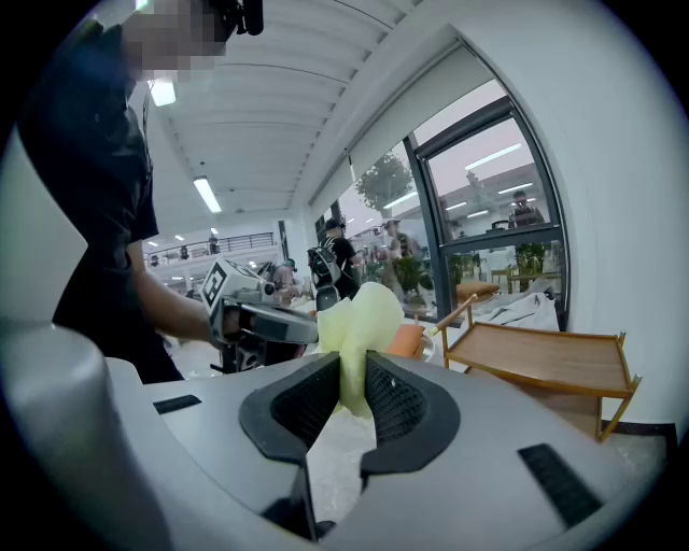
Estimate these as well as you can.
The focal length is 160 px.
**Give me the range from the camera to the cloth at [362, 319]. Answer in centimeters. A rough figure will do. Answer in JSON.**
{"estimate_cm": 11}

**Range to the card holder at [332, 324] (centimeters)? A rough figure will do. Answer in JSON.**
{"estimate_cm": null}

**camera distance: the point at [282, 387] less than the point at [339, 351]? Answer in JSON.**
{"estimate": true}

